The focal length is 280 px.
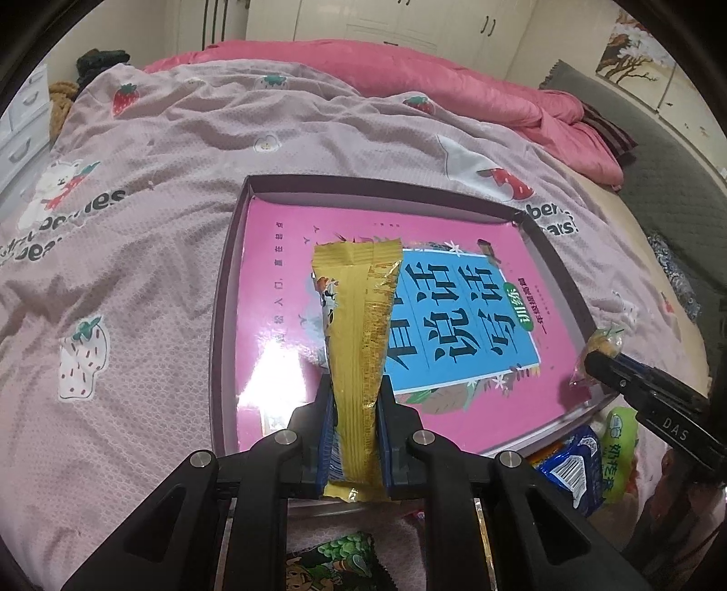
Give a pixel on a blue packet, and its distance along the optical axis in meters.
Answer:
(575, 468), 0.105 meters

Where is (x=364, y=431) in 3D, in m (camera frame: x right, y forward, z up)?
(0.003, 0.097, -0.044)

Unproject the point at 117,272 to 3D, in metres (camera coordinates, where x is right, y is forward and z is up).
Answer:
(-0.169, 0.142, 0.027)

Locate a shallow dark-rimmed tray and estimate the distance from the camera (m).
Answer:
(225, 291), 0.144 m

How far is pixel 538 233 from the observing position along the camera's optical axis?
26.1cm

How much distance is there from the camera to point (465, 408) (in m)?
0.160

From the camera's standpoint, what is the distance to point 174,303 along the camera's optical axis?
15.5 centimetres

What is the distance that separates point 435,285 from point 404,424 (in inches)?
5.68

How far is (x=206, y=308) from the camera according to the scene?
16.2cm

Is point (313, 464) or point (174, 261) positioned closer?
point (313, 464)

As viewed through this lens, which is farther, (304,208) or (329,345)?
(304,208)

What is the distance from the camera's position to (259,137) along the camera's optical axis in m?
0.269

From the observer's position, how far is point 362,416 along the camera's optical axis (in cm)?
9.8

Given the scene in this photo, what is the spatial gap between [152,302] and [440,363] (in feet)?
0.638

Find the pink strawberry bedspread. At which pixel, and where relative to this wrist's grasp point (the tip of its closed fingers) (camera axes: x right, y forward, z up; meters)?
[136,227], offset (-0.177, 0.034, 0.102)

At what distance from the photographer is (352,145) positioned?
0.289 metres

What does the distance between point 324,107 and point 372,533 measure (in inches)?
18.99

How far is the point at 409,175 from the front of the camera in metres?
0.301

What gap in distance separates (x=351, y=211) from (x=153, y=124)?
0.324 m

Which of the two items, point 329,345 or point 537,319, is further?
point 537,319

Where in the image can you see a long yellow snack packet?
(358, 328)

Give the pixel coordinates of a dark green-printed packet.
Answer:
(336, 564)
